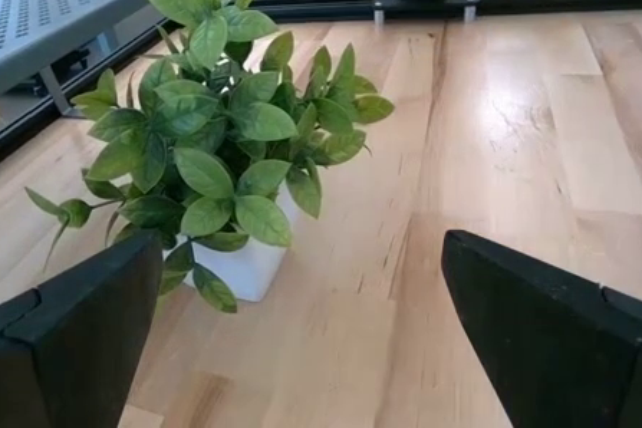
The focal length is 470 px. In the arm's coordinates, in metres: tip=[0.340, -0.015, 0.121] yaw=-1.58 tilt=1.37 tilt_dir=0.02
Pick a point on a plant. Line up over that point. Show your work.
Plant: pixel (217, 147)
Going straight down, the gripper lands: below the image
Offset right in the image ≈ -0.030 m
Offset up in the image ≈ 0.080 m
Image right, in the arm's axes = (cos(yaw), sin(yaw)) = (cos(-1.58), sin(-1.58)) = (-0.009, -1.000)
Image up, in the arm's axes = (-sin(yaw), cos(yaw)) = (1.000, -0.009)
Move = offset right × image right + offset up × image up = -0.030 × (-0.009, -1.000) + 0.080 × (1.000, -0.009) = (0.080, 0.029) m
Target = tip + move = (0.340, -0.015) + (0.080, 0.029) = (0.420, 0.014) m
Length of the move = √(0.080² + 0.029²) = 0.085 m
Lined up already (within 0.02 m)? 0.085 ≥ 0.02, so no
